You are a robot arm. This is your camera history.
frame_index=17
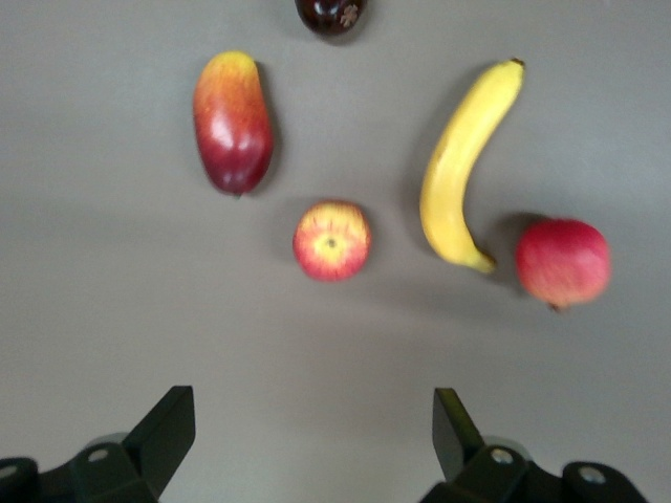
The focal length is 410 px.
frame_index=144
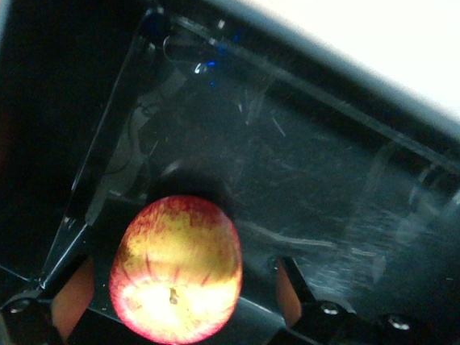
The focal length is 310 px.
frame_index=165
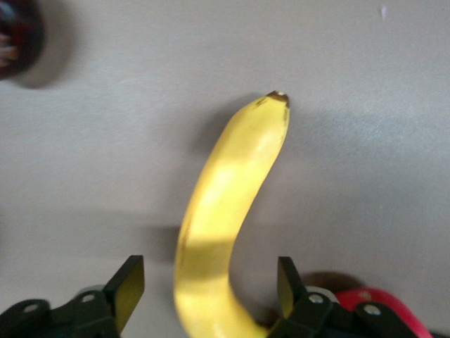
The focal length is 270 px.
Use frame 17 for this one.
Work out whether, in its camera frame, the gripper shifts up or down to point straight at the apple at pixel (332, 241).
Up.
